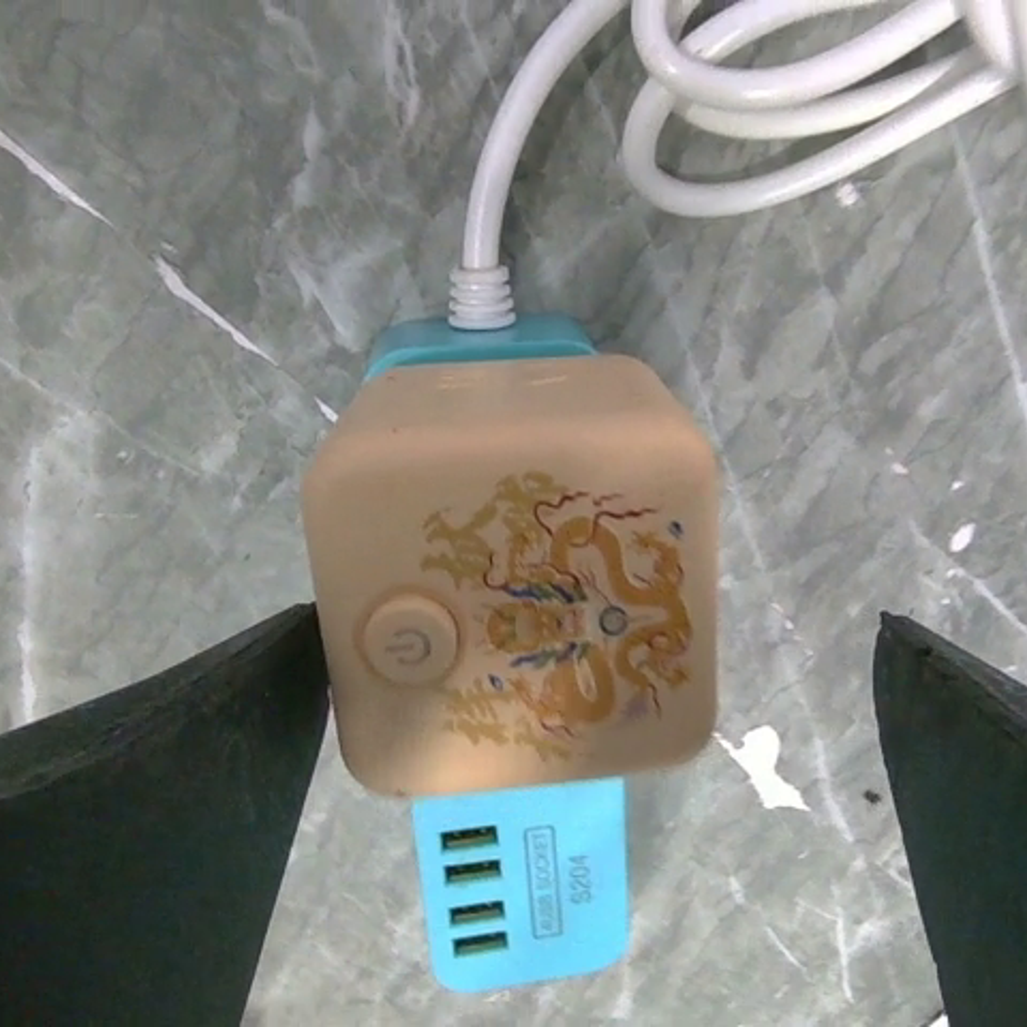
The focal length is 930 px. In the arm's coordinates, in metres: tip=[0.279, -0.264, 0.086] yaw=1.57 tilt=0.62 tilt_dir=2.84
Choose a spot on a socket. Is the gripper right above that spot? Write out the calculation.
Socket: pixel (516, 589)
Spot straight below the gripper: (601, 627)
Error right in the image ≈ -0.015 m
Error up in the image ≈ 0.014 m
Image right, in the arm's axes = (cos(yaw), sin(yaw)) = (cos(1.57), sin(1.57)) = (0.001, 1.000)
Image up, in the arm's axes = (-sin(yaw), cos(yaw)) = (-1.000, 0.001)
Move = error right × image right + error up × image up = -0.015 × (0.001, 1.000) + 0.014 × (-1.000, 0.001) = (-0.014, -0.015) m
Goal = tip + move = (0.279, -0.264) + (-0.014, -0.015) = (0.265, -0.279) m
Distance to move = √((-0.014)² + (-0.015)²) = 0.021 m
Lined up (within 0.02 m)? 0.021 ≥ 0.02, so no
